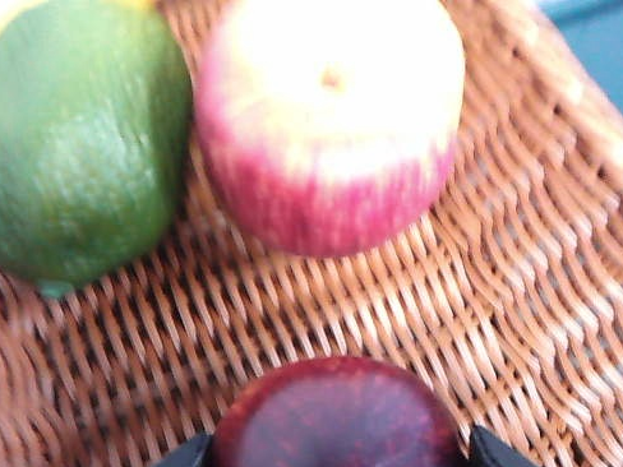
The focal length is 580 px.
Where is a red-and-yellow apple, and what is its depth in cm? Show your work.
Pixel: (330, 98)
Edge pixels: (198, 128), (456, 128)
Apparent size = 456 - 198 = 258 px
True size: about 6.1 cm
Distance from the camera = focal length * true size / apparent size = 580 * 6.1 / 258 = 13.7 cm
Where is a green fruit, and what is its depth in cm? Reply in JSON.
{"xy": [72, 140], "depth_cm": 13.8}
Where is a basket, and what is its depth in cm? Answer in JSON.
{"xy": [559, 299], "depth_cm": 16.6}
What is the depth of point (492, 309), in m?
0.185
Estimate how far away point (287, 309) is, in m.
0.181
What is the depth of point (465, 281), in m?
0.188
